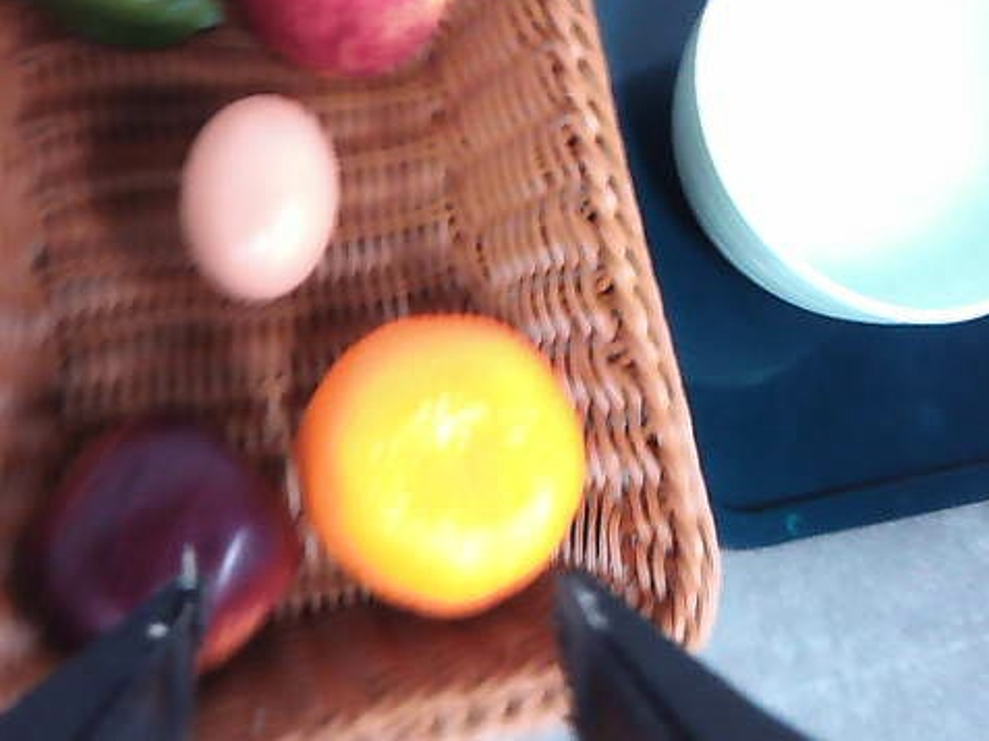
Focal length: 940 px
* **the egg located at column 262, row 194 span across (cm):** 4.4
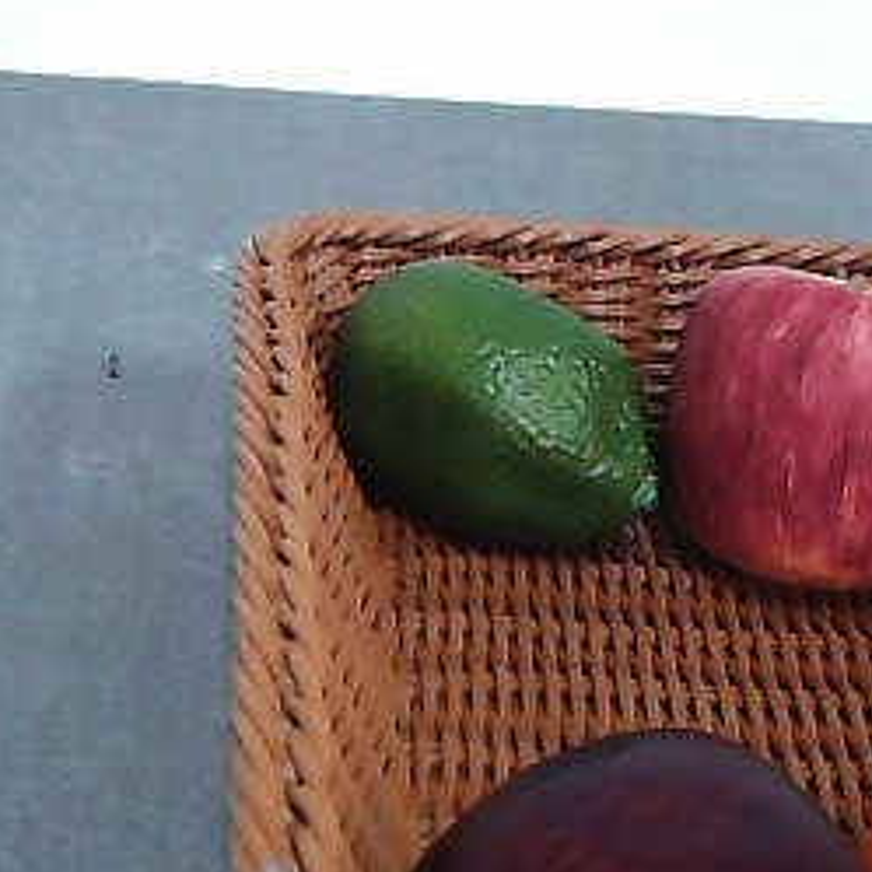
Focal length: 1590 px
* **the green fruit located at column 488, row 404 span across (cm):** 8.1
